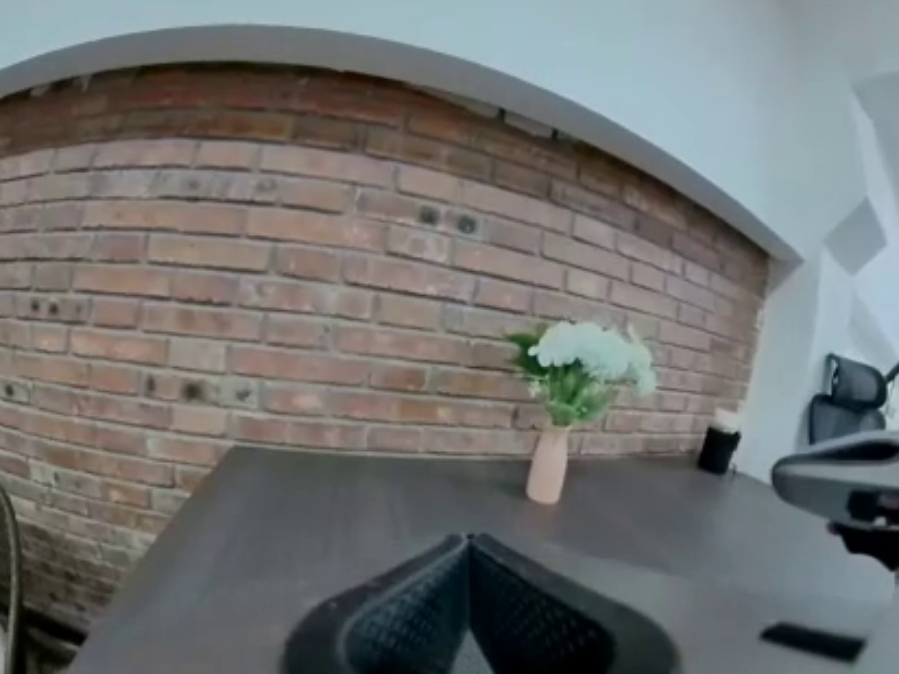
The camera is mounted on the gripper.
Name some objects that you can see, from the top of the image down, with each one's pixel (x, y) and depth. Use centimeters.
white flower bouquet: [577, 369], 43.0 cm
pink vase: [548, 467], 50.6 cm

